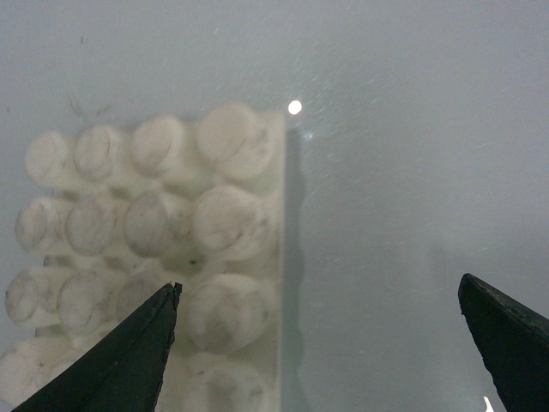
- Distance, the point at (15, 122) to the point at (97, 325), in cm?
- Roughly 17.6 centimeters in a straight line.
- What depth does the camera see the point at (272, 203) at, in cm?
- The depth is 12.7 centimeters.
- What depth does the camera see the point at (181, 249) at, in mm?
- Roughly 127 millimeters from the viewpoint.
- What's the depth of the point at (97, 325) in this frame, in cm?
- Somewhere near 13.2 centimeters.
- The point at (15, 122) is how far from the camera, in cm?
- Approximately 22.7 centimeters.
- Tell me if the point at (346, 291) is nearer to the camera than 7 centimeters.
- nope
